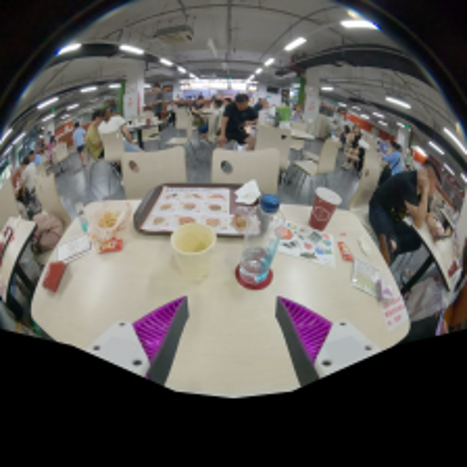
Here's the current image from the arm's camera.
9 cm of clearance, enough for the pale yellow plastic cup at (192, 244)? Yes.
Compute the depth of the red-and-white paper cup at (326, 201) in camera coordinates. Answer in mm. 493 mm.
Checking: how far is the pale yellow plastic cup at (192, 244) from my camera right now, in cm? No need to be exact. 41 cm.
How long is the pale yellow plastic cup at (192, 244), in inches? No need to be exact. 5 in.
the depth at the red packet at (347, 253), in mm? 496 mm.
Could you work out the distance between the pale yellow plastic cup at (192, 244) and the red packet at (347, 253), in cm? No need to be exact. 46 cm.
